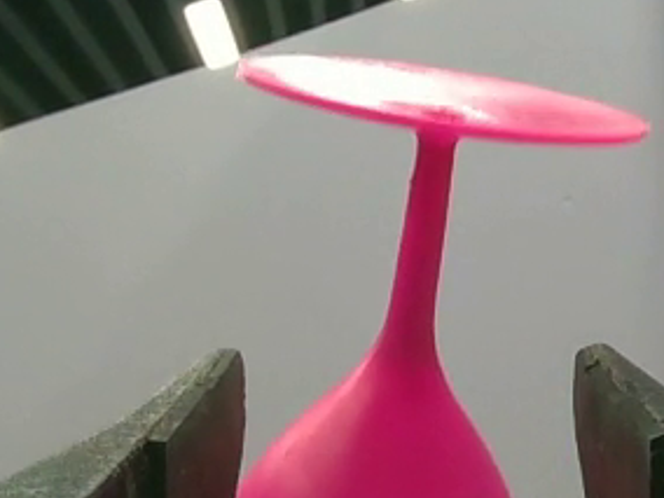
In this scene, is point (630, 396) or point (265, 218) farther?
point (265, 218)

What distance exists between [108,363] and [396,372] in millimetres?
607

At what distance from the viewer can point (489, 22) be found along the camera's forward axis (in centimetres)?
78.7

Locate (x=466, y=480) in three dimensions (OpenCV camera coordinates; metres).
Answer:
(0.026, 0.044, 0.174)

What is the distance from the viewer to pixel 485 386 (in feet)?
2.382

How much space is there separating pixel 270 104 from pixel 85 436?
0.308 metres

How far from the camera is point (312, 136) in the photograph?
30.46 inches

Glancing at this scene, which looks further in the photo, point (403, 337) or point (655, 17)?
point (655, 17)

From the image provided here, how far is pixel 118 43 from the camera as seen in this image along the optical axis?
306.3cm

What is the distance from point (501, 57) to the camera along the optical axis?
2.557ft

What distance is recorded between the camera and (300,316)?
2.444 ft

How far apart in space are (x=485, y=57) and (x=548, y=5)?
73 millimetres

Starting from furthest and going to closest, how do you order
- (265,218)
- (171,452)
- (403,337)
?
(265,218), (403,337), (171,452)

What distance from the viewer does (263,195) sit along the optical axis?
2.516ft

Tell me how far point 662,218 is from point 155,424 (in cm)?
69.8

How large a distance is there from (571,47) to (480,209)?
0.164m

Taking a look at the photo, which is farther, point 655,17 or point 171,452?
point 655,17

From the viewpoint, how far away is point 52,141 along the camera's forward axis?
2.591 feet

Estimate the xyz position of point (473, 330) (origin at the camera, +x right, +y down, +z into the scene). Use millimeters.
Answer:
(115, 66, 736)

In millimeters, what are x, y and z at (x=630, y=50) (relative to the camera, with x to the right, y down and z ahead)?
(256, -171, 772)

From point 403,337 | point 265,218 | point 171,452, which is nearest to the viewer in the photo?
point 171,452

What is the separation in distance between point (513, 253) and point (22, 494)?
67.9cm

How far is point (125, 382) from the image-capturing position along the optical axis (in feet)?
2.447
